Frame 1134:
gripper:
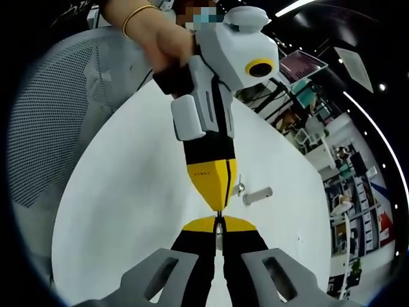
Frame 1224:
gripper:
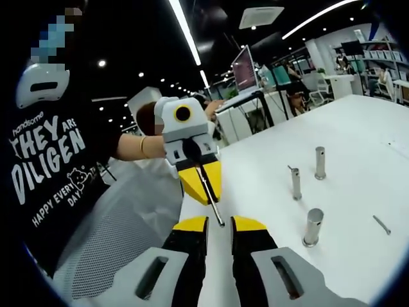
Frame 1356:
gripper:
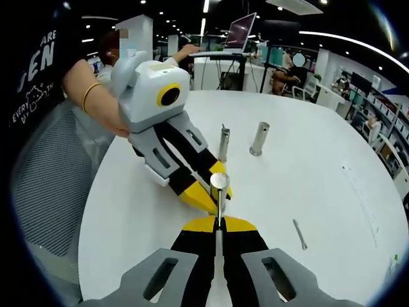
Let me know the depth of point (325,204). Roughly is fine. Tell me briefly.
Measured from the camera, point (325,204) is 158mm away.
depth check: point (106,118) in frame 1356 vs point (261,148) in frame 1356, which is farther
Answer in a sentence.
Out of point (106,118) in frame 1356 and point (261,148) in frame 1356, the one further from the camera is point (261,148) in frame 1356.
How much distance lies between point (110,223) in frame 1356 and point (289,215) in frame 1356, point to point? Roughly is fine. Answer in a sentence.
The estimated distance from point (289,215) in frame 1356 to point (110,223) in frame 1356 is 263mm.
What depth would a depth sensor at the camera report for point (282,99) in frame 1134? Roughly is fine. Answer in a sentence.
The z-distance from the camera to point (282,99) in frame 1134 is 1629mm.
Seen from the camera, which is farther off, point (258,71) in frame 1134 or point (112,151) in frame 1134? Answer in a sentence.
In terms of distance to the camera, between point (258,71) in frame 1134 and point (112,151) in frame 1134 the larger belongs to point (112,151) in frame 1134.
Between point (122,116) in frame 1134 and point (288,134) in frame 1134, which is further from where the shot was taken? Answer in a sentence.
Checking point (288,134) in frame 1134 against point (122,116) in frame 1134, the farther from the camera turns out to be point (288,134) in frame 1134.
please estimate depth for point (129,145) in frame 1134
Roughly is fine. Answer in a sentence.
The range from the camera to point (129,145) in frame 1134 is 206mm.
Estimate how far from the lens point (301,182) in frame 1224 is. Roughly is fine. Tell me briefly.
Measured from the camera, point (301,182) in frame 1224 is 220mm away.
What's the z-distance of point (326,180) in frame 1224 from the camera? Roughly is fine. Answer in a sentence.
The estimated depth of point (326,180) in frame 1224 from the camera is 179mm.
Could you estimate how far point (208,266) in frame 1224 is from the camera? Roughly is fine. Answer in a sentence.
Seen from the camera, point (208,266) in frame 1224 lies at a depth of 158mm.
